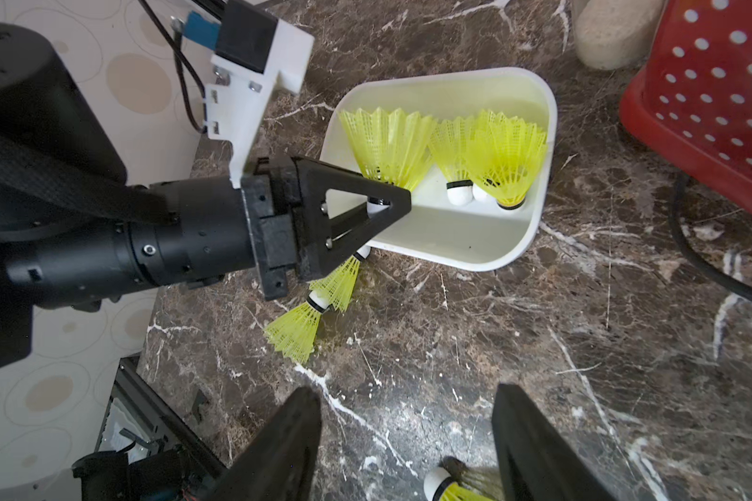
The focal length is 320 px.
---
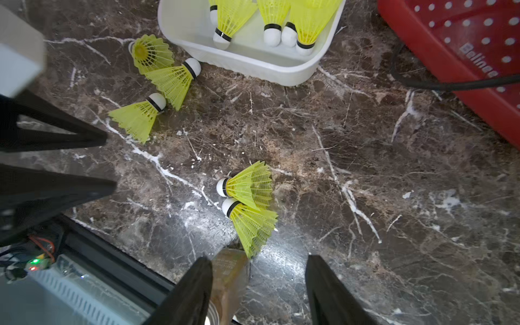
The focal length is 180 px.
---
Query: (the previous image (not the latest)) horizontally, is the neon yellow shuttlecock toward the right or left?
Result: right
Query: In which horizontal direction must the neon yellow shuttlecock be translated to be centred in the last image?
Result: right
